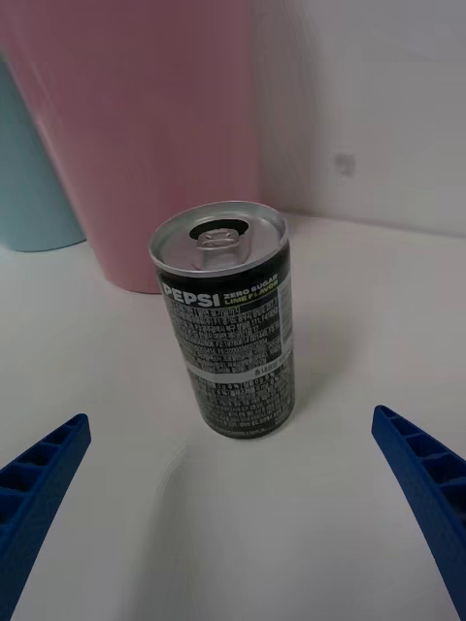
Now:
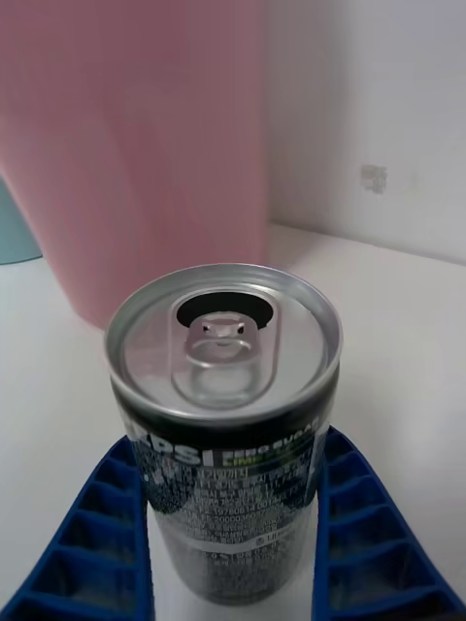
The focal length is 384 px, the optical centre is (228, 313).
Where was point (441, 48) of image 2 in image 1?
[383, 63]
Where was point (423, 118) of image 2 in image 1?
[377, 115]
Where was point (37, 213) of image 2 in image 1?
[88, 195]
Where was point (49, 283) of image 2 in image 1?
[88, 262]
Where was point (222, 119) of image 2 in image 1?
[223, 119]
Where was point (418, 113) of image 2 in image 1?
[373, 111]
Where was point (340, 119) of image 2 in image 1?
[315, 120]
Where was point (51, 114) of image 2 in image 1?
[105, 118]
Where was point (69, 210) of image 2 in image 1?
[113, 189]
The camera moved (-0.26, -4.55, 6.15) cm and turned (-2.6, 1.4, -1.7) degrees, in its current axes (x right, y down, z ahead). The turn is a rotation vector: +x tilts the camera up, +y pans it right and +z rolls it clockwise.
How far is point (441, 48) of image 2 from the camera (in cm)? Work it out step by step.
Match in image 1: (383, 63)
Lens distortion: too large to triangulate
Estimated depth ≈ 19.0 cm
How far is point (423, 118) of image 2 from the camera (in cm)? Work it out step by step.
Match in image 1: (377, 115)
Lens distortion: small
With the camera's turn undone = (377, 115) rotated by (2.6, -1.4, 1.7) degrees = (376, 99)
Parallax in x = 376 - 423 = -47 px
Pixels from centre = 376 - 228 = 148 px
Depth = (focal length * move right - pixels from centre * move ahead) / parallax = (384 * (-0.26) - 148 * 6.15) / (-47) = (-99.84 - 910.2) / (-47) = -1010.04 / (-47) = 21.5 cm
